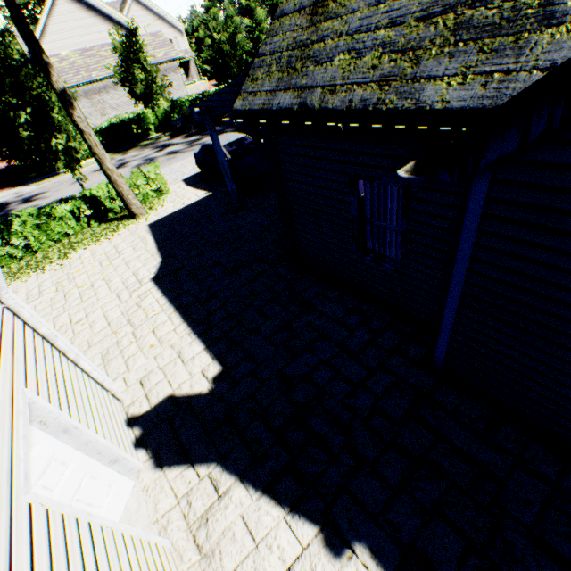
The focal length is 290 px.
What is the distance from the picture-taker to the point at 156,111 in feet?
83.0

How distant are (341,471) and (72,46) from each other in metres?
42.3

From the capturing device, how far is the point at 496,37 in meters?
2.58

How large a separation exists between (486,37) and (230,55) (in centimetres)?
2819

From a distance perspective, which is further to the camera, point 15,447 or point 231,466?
point 231,466

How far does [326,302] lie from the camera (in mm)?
6008

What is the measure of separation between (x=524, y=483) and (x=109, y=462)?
5107 mm

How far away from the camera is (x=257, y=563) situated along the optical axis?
3.20 m

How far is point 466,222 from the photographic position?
110 inches

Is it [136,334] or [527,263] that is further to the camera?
[136,334]

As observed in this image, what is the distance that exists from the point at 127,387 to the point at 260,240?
5.00 m

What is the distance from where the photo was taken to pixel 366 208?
503 cm

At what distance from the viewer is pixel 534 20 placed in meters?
2.40

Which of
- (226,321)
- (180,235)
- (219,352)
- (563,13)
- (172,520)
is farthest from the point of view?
(180,235)

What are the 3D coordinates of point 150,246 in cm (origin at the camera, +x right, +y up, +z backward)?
(-458, 131, -967)

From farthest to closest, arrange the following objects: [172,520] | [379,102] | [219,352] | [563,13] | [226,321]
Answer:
[226,321] → [219,352] → [172,520] → [379,102] → [563,13]

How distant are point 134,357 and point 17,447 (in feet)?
12.5

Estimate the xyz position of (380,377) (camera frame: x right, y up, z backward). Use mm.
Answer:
(1504, -1462, -4520)

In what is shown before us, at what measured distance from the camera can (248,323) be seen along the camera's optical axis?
6016 millimetres

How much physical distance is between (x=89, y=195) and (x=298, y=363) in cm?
1208

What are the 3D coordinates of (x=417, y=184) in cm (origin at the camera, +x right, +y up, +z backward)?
(122, 94, -265)

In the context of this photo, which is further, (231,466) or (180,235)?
(180,235)

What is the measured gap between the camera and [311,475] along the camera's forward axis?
147 inches
